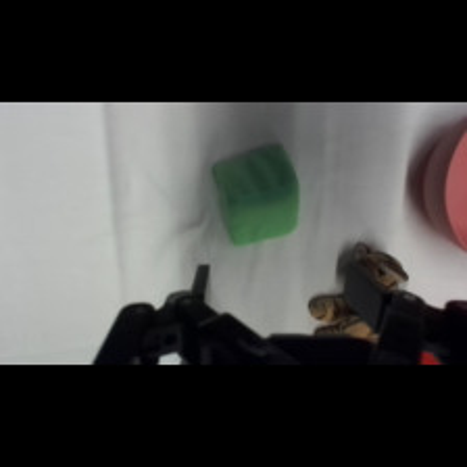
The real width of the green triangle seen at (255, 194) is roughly 8.0 cm.
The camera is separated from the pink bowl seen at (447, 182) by 24.0 cm.
